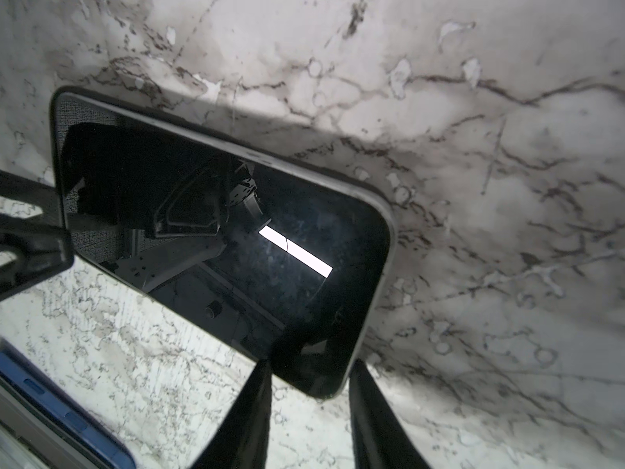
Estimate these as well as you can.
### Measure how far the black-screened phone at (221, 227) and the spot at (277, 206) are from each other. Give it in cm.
2.5

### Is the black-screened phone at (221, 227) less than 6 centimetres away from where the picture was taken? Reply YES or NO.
NO

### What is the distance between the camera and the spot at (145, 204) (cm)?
10.6

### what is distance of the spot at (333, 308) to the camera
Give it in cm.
9.3

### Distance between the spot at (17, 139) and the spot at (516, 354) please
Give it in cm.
24.8

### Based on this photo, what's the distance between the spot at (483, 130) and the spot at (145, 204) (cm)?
12.2

